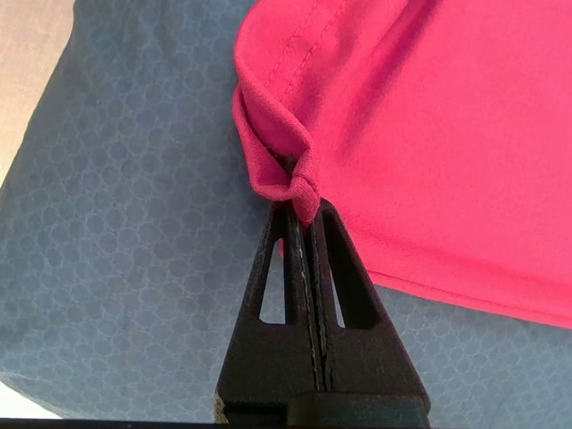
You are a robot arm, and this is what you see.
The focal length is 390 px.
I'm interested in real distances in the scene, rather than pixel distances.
The estimated distance from point (182, 102) to point (399, 103) is 7cm.
The estimated distance from point (226, 101) to point (499, 26) is 10cm.
The estimated distance from point (83, 318) to point (509, 44) is 18cm.
From where the picture was taken, point (83, 318) is about 14cm away.
Point (226, 101) has a depth from the camera of 13cm.
Seen from the camera, point (399, 103) lies at a depth of 13cm.
In this image, the depth of point (509, 44) is roughly 14cm.
The camera is separated from point (499, 26) by 14cm.
